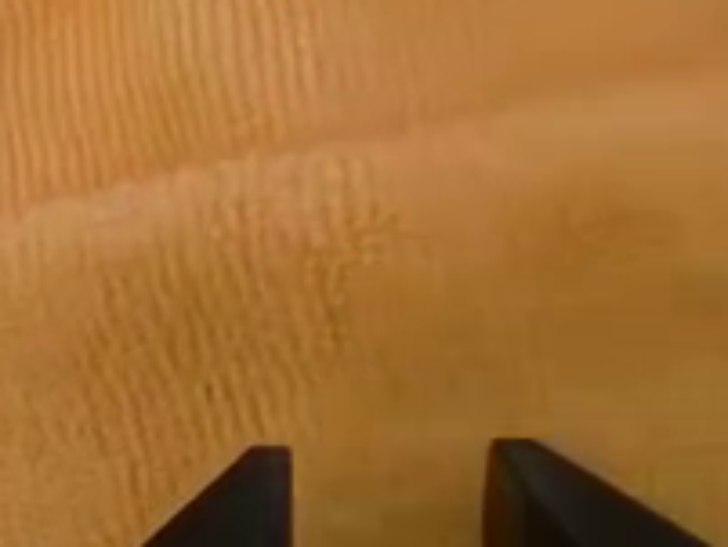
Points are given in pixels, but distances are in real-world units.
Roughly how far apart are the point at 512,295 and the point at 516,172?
13 millimetres

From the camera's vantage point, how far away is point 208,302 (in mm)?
126

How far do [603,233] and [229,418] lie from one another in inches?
1.69

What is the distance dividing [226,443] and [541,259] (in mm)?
38

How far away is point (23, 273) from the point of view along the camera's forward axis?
131mm

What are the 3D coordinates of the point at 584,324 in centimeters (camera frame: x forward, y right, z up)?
(11.9, 2.2, -0.5)

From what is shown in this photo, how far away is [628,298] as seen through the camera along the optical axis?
118 millimetres

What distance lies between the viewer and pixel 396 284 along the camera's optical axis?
12.3 cm

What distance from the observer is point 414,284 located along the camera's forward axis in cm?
12.2

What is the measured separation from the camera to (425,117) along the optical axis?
0.415 feet

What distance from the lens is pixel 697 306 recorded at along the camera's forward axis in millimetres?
117

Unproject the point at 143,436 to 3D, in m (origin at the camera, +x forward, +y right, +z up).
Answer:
(0.126, -0.024, -0.018)

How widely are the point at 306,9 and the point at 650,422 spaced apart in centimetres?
5.8

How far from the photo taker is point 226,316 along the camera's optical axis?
0.412 feet

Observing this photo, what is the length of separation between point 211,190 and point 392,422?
0.032m

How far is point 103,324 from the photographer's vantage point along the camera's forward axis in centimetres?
12.8

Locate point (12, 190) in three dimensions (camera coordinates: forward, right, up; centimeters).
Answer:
(13.5, -4.1, 1.0)

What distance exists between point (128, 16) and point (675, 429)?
0.249ft
